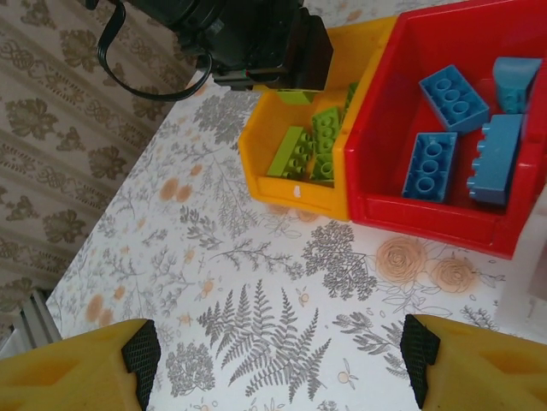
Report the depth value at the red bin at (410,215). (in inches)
9.7 in or so.
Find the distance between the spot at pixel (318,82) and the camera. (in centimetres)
Roughly 27.5 cm from the viewpoint.
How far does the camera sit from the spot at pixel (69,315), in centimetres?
About 50.9 cm from the camera.
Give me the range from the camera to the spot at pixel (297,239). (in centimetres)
I'd estimate 34.0 cm.
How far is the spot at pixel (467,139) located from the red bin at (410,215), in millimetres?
Around 97 mm, point to point.
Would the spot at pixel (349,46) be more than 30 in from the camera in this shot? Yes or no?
no
